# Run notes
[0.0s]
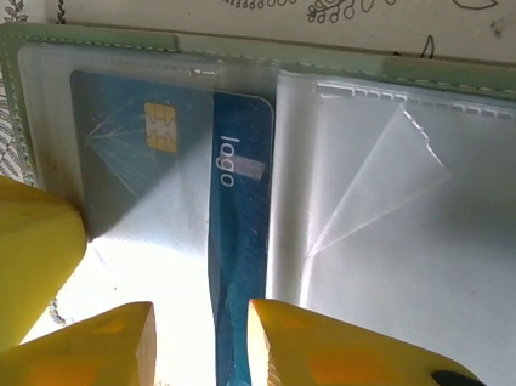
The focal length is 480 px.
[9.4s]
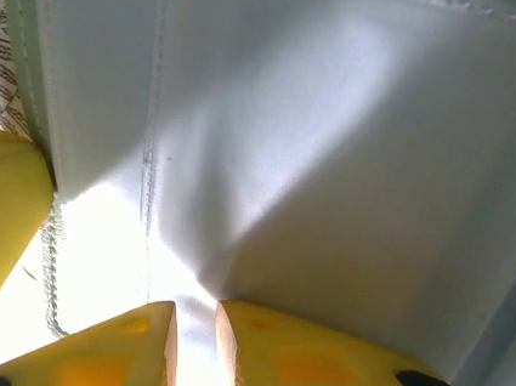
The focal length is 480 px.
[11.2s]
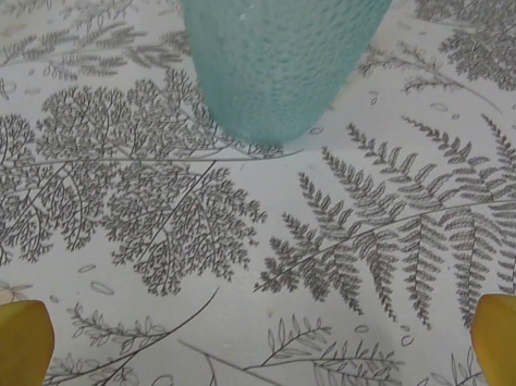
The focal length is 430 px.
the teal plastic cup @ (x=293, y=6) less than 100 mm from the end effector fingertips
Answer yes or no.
yes
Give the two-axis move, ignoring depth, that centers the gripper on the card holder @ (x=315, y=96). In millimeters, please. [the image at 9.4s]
right: 16 mm; up: 49 mm
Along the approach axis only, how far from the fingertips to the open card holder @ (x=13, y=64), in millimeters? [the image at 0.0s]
66 mm
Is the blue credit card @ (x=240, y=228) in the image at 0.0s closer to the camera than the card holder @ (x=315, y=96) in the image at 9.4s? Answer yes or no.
no
